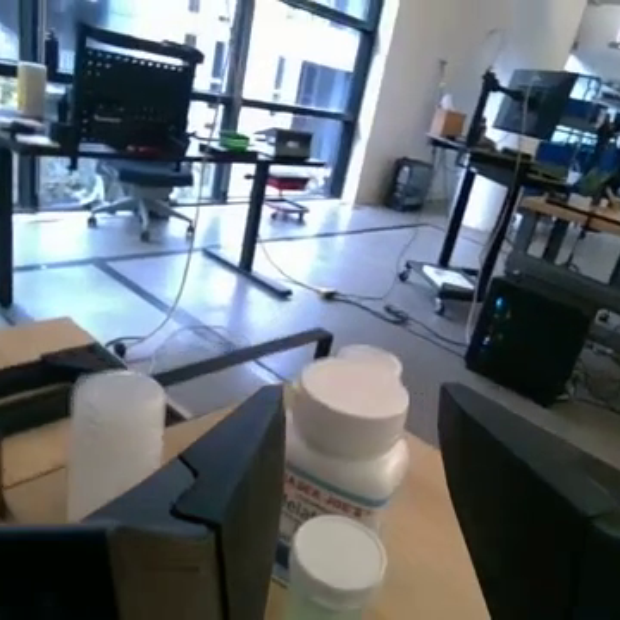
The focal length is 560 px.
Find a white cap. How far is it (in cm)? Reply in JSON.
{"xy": [338, 553], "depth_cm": 15.3}
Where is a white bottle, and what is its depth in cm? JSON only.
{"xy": [347, 464], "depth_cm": 18.7}
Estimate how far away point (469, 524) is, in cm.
9.1
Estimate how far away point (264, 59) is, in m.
4.470
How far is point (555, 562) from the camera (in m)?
0.066
